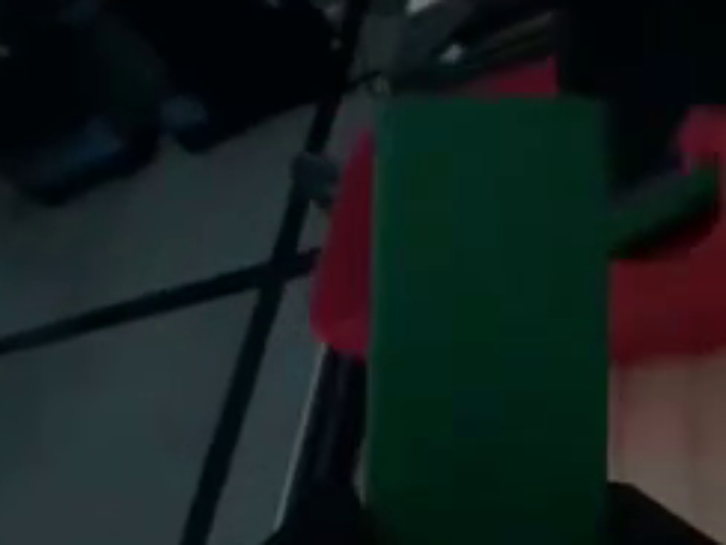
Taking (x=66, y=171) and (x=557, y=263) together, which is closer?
(x=557, y=263)

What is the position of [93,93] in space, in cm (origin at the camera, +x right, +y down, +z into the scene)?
(-71.8, -47.2, 267.1)

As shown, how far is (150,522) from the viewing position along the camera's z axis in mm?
1869

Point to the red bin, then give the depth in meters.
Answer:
[679, 266], 0.327 meters

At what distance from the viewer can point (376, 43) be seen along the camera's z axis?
240.5 cm

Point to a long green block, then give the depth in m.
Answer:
[483,442], 0.095 m

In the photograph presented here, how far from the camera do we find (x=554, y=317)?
9.6 cm

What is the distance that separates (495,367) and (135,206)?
269.2 centimetres

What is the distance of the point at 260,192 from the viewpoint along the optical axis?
236.2cm

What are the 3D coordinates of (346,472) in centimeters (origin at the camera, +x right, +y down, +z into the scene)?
(-0.7, 9.1, 43.3)

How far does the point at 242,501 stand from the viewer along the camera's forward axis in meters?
1.746

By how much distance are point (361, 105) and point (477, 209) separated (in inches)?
88.94

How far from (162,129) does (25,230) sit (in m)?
0.626

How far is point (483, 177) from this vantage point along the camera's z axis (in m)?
0.099

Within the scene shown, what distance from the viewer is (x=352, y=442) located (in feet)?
1.452

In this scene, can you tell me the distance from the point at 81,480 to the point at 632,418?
6.249 feet

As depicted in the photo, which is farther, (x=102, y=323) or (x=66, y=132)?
(x=66, y=132)

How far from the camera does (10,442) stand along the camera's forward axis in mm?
2358

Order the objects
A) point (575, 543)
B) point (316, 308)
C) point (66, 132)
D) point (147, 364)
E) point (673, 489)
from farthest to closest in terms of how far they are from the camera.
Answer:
point (66, 132) > point (147, 364) > point (316, 308) > point (673, 489) > point (575, 543)
